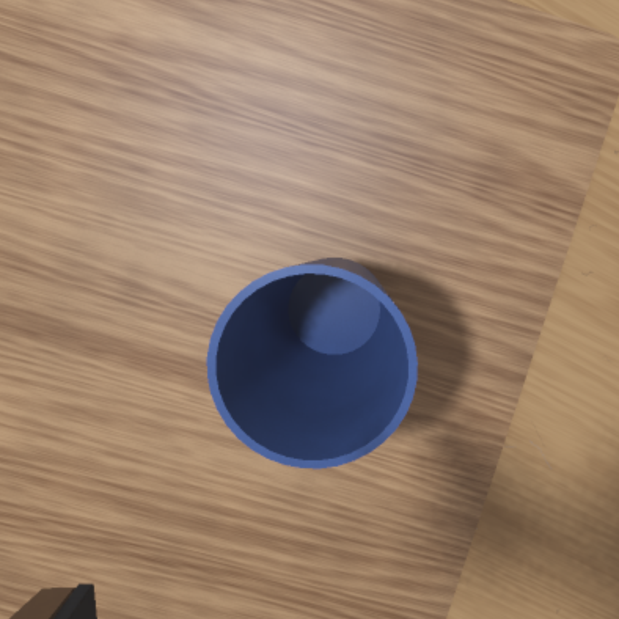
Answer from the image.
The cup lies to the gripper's left.
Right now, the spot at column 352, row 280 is 15.2 cm from the gripper tips.
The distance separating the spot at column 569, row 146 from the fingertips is 28.4 cm.
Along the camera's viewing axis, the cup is 34.4 cm out.
